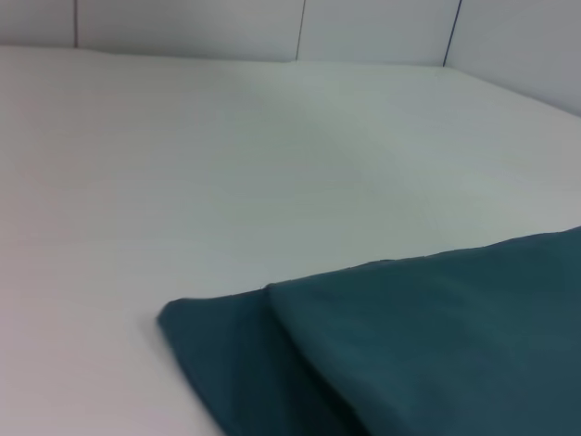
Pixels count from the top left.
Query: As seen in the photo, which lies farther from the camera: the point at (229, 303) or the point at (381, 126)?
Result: Of the point at (229, 303) and the point at (381, 126), the more remote from the camera is the point at (381, 126).
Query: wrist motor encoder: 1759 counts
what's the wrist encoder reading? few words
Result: 1759 counts
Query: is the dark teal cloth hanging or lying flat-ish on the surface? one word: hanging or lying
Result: Lying
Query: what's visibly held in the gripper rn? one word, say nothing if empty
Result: Nothing
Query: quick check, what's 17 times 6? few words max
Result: It's 102
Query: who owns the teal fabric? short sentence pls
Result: I can't tell who owns it from the photo.
